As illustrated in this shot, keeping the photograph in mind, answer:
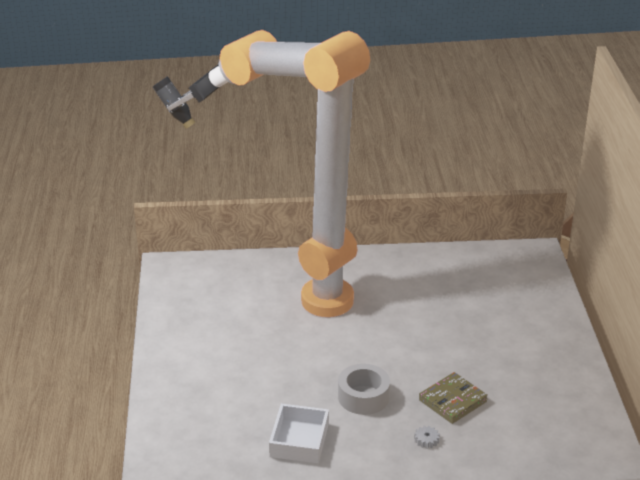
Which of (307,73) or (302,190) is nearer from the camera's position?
(307,73)

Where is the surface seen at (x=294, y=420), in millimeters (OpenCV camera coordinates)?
(-54, 382, 2608)

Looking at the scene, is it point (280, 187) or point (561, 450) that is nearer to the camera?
point (561, 450)

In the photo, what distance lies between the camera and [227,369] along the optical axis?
2748mm

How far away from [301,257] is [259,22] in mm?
2802

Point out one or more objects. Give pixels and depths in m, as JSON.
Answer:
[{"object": "tray", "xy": [299, 433], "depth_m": 2.575}, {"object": "box", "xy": [453, 397], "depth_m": 2.640}]

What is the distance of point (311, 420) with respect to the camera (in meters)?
2.600

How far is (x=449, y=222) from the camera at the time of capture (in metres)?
3.130

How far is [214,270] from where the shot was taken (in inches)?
120.41

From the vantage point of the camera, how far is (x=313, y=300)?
114.19 inches

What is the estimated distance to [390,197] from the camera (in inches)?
121.36

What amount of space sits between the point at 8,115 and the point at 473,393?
301.8 cm

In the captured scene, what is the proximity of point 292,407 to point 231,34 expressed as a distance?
10.410ft

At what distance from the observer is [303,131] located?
4959mm

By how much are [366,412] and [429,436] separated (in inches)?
5.99

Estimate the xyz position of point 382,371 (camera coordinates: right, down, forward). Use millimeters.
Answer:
(135, 285, 2670)

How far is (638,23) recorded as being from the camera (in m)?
5.731

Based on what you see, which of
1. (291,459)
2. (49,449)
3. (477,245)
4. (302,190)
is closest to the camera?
(291,459)
